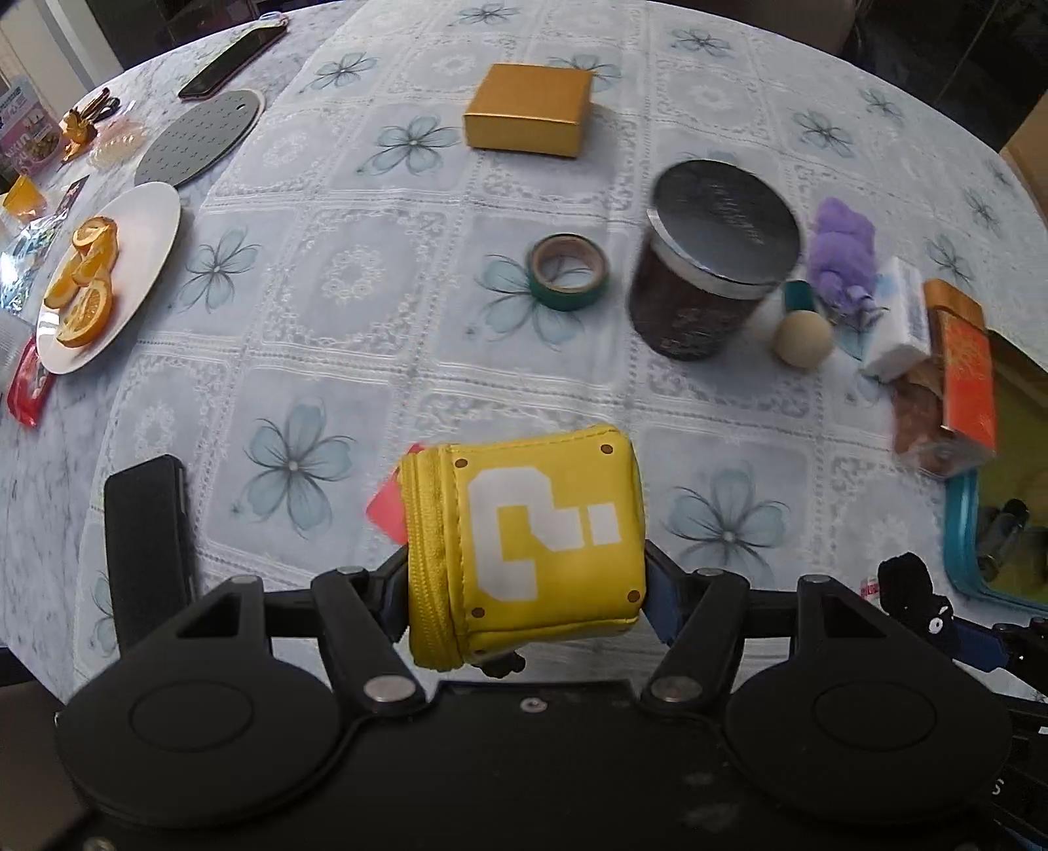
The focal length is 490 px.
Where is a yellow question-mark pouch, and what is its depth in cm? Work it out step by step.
Pixel: (524, 544)
Endpoints: (408, 562), (645, 532)
Size in pixels = √((645 - 408)² + (562 - 532)²) = 239 px
Real size ≈ 6.2 cm
Depth = focal length × real size / size in pixels = 490 × 6.2 / 239 = 12.7 cm
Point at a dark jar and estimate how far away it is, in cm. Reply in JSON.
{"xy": [711, 262], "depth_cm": 19.6}
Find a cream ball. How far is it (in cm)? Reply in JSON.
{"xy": [803, 341], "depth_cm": 26.0}
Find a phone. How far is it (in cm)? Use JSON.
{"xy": [146, 557], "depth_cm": 23.0}
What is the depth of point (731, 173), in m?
0.213
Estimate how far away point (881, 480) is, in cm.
26.4
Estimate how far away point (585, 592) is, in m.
0.118
